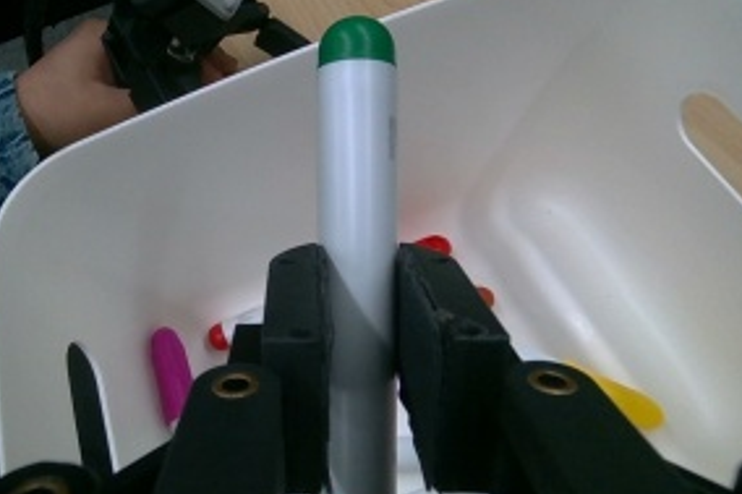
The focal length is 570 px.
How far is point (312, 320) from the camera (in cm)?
7.8
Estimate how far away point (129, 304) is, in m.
0.255
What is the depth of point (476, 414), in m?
0.075
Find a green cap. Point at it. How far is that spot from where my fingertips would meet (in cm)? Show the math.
Where the fingertips would meet: at (355, 284), depth ≈ 11.2 cm
Green cap: at (359, 37), depth ≈ 9.9 cm
Forward = object depth - fingertip depth = 9.9 - 11.2 = -1.3 cm
Right of the fingertips ≈ 0.0 cm
Down from the fingertips ≈ -4.4 cm
Total distance = √(forward² + right² + down²) = √((-1.3)² + 0.0² + (-4.4)²) = 4.6 cm
